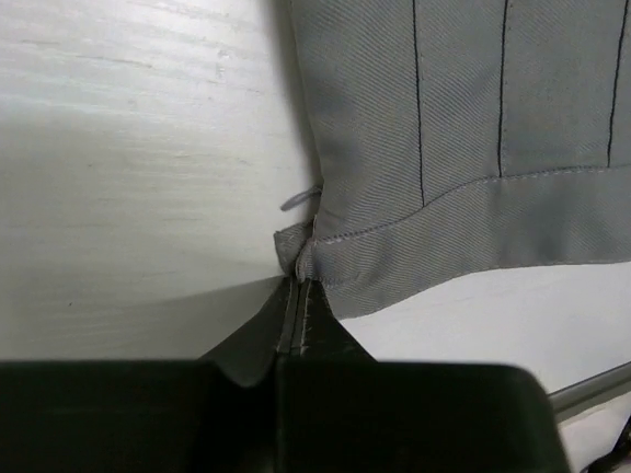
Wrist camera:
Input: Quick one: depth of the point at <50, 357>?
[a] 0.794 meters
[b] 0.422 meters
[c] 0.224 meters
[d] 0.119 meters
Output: d
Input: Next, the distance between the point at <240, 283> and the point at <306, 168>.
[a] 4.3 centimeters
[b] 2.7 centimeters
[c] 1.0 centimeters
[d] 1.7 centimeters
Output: a
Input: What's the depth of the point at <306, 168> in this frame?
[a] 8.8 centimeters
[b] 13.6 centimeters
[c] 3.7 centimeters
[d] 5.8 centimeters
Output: b
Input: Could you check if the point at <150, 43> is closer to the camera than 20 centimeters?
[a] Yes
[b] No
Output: a
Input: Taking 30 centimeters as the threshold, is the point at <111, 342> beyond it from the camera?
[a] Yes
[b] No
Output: b
